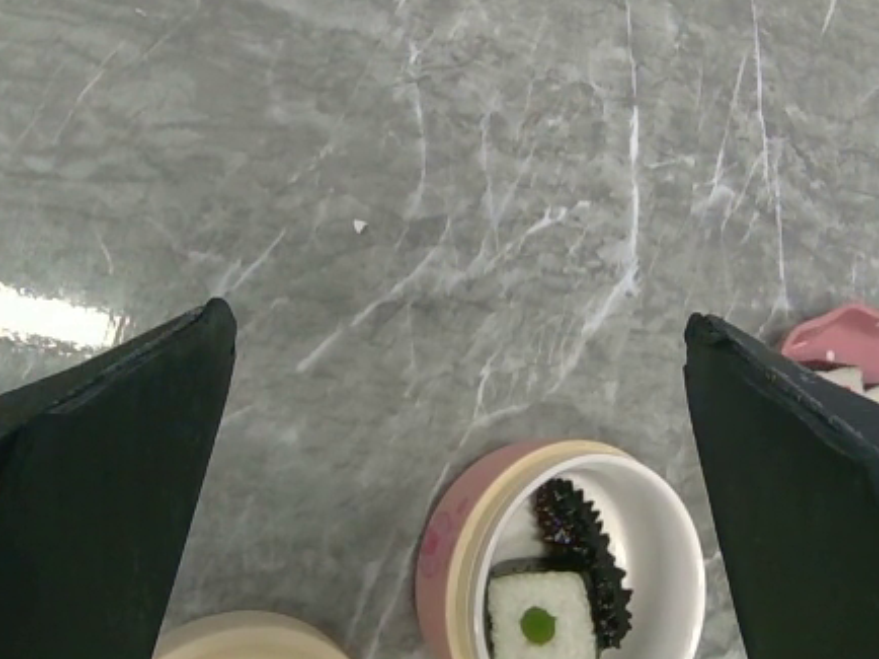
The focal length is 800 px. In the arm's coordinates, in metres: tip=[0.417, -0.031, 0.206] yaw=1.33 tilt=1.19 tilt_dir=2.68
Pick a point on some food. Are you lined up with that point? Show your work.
Food: pixel (537, 611)
Going straight down, the gripper lands at: (238, 382)
Offset right in the image ≈ 0.114 m
Offset up in the image ≈ -0.085 m
Image right, in the arm's axes = (cos(yaw), sin(yaw)) = (cos(1.33), sin(1.33)) = (0.238, 0.971)
Image up, in the arm's axes = (-sin(yaw), cos(yaw)) = (-0.971, 0.238)
Move = offset right * image right + offset up * image up = 0.114 * (0.238, 0.971) + (-0.085) * (-0.971, 0.238) = (0.110, 0.090) m
Target = tip + move = (0.417, -0.031) + (0.110, 0.090) = (0.527, 0.059) m
Distance to move = sqrt(0.110^2 + 0.090^2) = 0.142 m
Lined up (within 0.02 m)? 0.142 >= 0.02, so no
